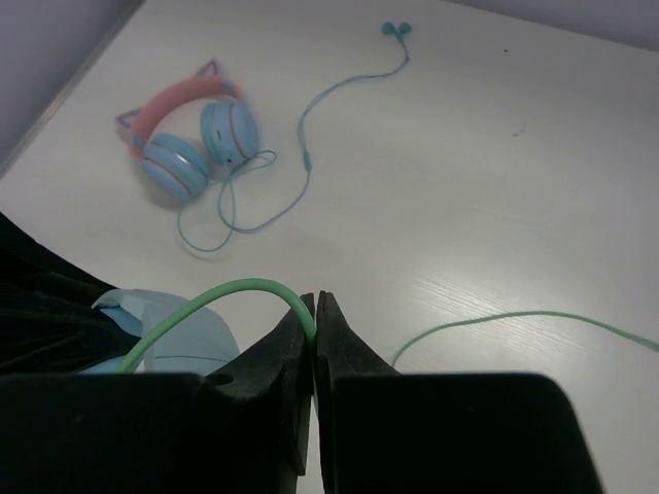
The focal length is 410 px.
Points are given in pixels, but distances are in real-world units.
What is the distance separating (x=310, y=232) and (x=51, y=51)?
54.1cm

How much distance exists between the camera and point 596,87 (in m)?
0.524

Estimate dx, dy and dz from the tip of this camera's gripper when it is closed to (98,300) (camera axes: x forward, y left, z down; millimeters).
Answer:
(75, 124, 9)

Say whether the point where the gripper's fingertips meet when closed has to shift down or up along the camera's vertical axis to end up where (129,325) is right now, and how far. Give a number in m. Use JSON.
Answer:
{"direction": "down", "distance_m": 0.022}

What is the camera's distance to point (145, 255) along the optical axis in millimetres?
521

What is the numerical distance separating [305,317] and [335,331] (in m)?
0.014

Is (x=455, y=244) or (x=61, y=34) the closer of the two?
(x=455, y=244)

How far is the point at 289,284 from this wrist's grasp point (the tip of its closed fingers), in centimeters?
33.8

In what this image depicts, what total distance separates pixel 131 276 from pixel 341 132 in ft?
1.086

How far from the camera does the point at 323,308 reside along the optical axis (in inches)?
4.98

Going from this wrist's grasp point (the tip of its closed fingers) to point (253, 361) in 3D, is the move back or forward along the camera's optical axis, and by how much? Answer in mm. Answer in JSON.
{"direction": "back", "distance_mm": 64}

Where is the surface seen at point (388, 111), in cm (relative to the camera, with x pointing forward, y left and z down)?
(55.1, -7.8, -18.8)

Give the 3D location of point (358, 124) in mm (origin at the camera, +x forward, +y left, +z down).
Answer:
(550, -37, -170)

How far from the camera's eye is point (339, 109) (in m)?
0.562

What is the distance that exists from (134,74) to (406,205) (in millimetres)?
475

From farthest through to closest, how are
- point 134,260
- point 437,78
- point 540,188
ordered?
point 437,78, point 134,260, point 540,188

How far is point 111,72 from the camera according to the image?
639 millimetres

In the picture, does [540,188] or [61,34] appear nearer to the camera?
[540,188]

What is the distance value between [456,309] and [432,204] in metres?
0.131

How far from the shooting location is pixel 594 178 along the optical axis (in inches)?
18.98

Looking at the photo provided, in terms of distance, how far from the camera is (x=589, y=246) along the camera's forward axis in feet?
1.494

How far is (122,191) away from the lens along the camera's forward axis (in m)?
0.559

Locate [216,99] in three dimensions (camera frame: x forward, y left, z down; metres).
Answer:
(0.590, 0.167, -0.220)

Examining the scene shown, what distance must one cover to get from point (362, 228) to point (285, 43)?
32.9 centimetres

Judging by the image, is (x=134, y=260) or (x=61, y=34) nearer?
(x=134, y=260)

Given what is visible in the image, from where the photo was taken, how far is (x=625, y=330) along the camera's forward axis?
0.420 m

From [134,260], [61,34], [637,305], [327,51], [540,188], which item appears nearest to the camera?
[637,305]
